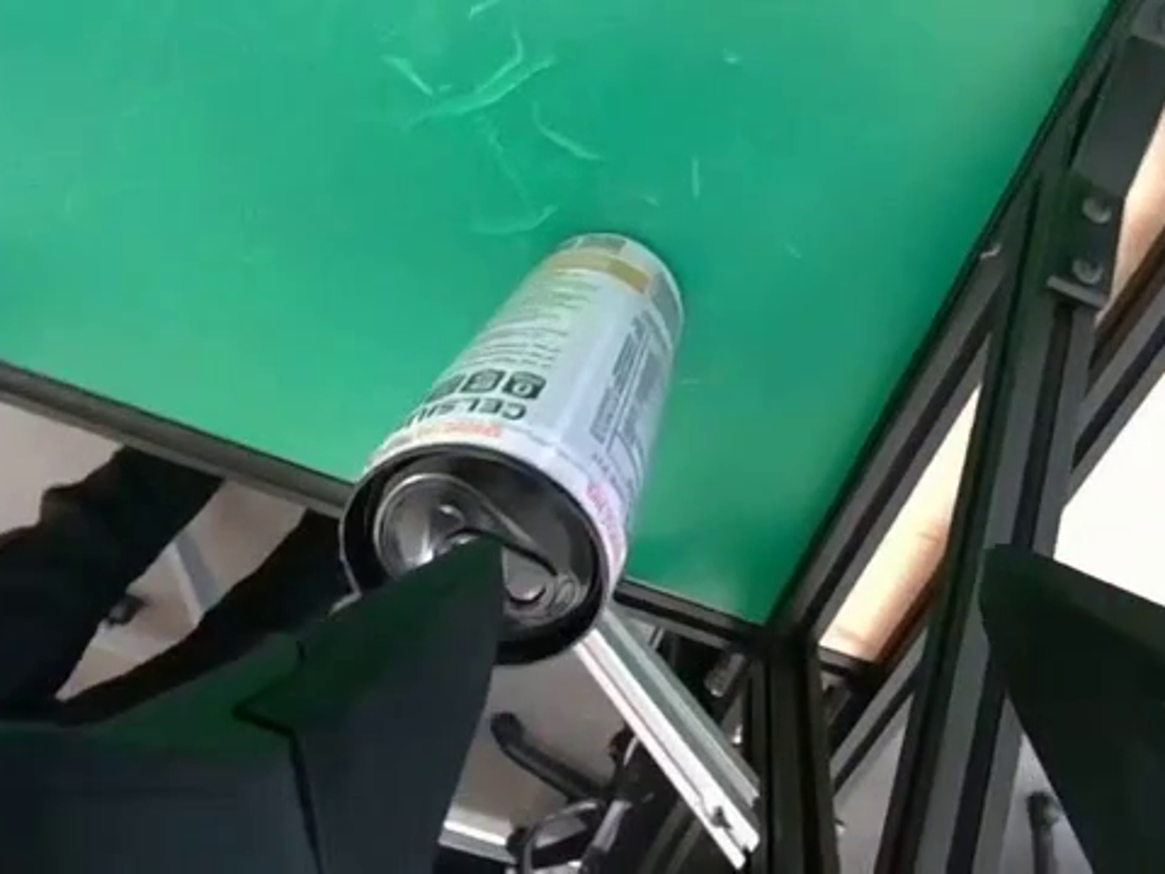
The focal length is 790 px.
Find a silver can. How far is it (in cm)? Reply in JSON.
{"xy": [525, 438], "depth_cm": 15.4}
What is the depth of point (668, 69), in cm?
24.7
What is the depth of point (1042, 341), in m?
0.21
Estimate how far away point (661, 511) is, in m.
0.33
